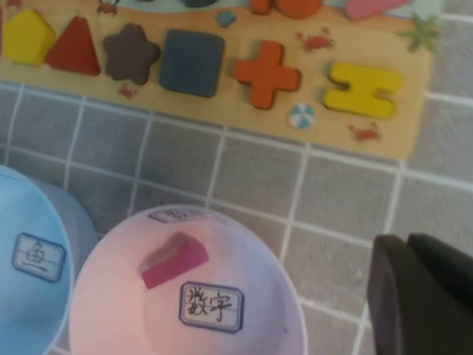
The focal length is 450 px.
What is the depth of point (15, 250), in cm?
29.8
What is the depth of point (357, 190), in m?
0.23
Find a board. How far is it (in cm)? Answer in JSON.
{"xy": [222, 119], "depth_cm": 25.5}
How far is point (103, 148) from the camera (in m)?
0.28
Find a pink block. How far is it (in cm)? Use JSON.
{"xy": [174, 259], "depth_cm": 25.9}
